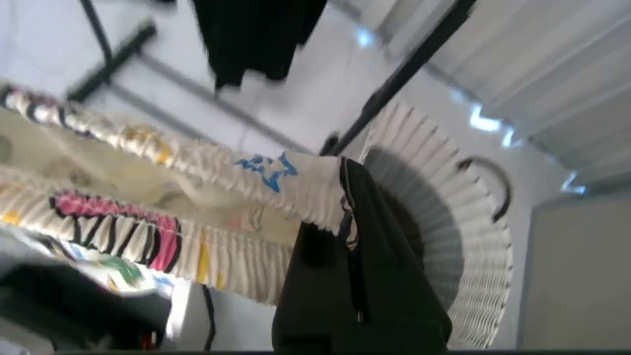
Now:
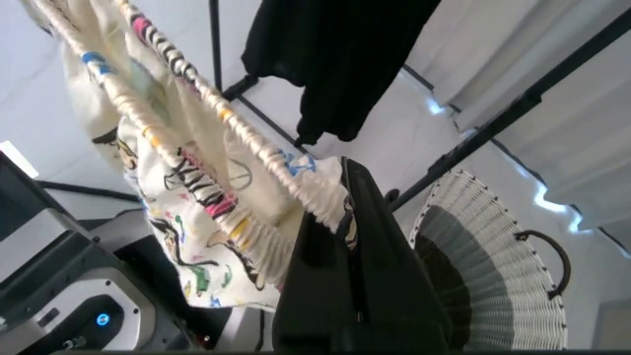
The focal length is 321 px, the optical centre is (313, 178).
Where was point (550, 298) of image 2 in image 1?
[495, 221]
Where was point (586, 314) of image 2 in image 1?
[521, 219]
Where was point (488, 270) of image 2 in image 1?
[435, 203]
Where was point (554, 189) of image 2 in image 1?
[488, 106]
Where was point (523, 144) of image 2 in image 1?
[456, 63]
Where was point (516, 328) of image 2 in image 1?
[465, 255]
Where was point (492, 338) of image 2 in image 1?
[445, 267]
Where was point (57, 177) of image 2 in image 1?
out of view
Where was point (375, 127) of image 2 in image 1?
[303, 68]
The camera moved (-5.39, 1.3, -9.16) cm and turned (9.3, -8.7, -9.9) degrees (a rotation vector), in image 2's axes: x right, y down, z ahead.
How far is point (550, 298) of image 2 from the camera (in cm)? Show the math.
In image 1: (495, 221)
Lens distortion: small
Corrected for the turn = (495, 221) rotated by (-9.3, 8.7, 9.9) degrees = (560, 324)
Shift in y = 324 − 298 = 26 px
Pixels from centre = 324 − 178 = 146 px
Depth = (focal length × move down − pixels from centre × move ahead) ÷ shift = (321 × 1.3 − 146 × (-9.16)) ÷ 26 = (417.3 − (-1337.36)) ÷ 26 = 1754.66 ÷ 26 = 67.5 cm
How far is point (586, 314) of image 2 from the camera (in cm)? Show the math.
In image 1: (521, 219)
Lens distortion: small
Corrected for the turn = (521, 219) rotated by (-9.3, 8.7, 9.9) degrees = (594, 329)
Shift in y = 329 − 314 = 15 px
Pixels from centre = 329 − 178 = 151 px
Depth = (focal length × move down − pixels from centre × move ahead) ÷ shift = (321 × 1.3 − 151 × (-9.16)) ÷ 15 = (417.3 − (-1383.16)) ÷ 15 = 1800.46 ÷ 15 = 120.0 cm
